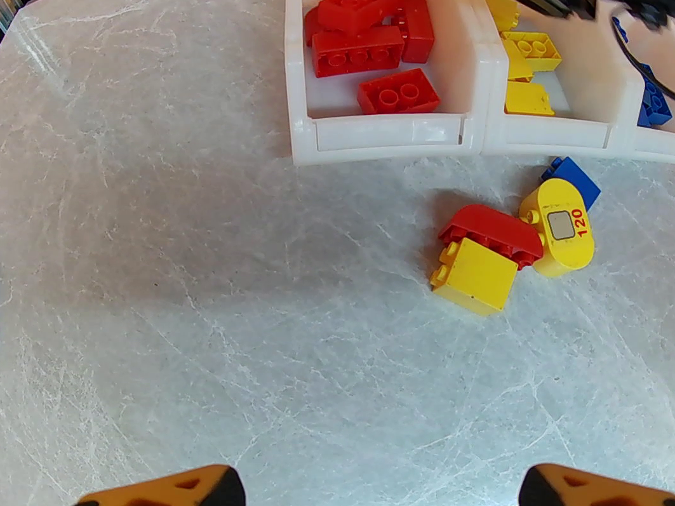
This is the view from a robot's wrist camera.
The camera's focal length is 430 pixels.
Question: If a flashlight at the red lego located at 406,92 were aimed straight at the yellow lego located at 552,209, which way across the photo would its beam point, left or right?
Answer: right

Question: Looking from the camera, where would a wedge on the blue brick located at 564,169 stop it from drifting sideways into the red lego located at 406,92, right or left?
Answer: left

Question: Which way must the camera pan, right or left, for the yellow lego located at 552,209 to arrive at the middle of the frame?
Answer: right

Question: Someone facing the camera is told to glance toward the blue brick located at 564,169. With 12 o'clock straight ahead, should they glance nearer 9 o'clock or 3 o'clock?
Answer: 9 o'clock

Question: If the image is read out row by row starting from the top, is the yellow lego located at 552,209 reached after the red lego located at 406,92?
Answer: yes

